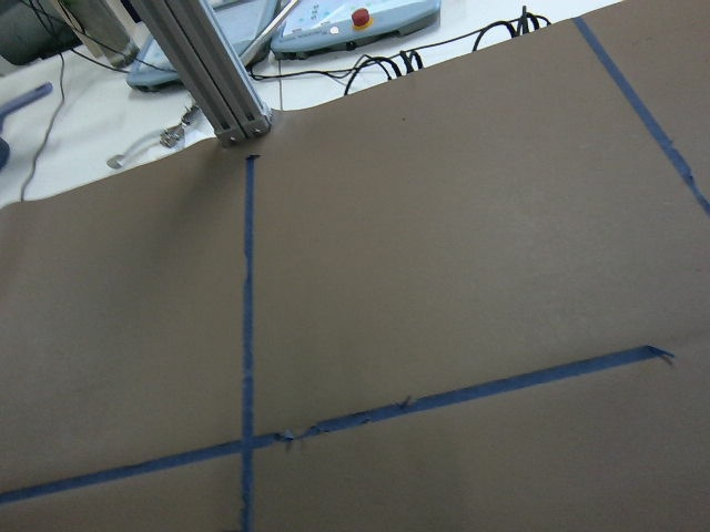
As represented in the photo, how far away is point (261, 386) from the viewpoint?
43.3 centimetres

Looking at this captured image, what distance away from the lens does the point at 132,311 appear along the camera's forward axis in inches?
20.75

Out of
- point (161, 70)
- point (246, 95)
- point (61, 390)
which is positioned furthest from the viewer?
point (161, 70)

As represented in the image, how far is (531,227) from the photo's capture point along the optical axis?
441 mm

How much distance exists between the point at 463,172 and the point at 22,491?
0.492 metres

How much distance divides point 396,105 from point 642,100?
0.248m

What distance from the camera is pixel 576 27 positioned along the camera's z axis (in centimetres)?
57.0

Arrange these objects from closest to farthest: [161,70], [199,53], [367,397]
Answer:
[367,397] < [199,53] < [161,70]

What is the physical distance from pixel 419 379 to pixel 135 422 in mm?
253

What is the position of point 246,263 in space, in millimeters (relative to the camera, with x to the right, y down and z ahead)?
(-110, -1, 517)

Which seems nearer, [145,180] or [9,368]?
[9,368]

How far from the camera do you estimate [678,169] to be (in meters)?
0.431

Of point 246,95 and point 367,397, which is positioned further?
point 246,95

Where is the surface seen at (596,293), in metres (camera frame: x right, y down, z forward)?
(0.183, 0.022, 0.392)

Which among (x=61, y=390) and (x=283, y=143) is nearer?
(x=61, y=390)

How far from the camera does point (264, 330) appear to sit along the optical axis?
1.522 feet

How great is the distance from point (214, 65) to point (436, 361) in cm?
38.5

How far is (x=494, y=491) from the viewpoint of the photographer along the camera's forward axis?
1.103 feet

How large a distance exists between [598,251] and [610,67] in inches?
9.02

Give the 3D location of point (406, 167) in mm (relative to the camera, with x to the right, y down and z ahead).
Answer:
(51, -99, 525)

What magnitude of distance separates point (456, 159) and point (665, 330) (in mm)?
245

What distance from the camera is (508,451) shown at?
13.67 inches

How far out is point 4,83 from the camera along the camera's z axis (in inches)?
48.26
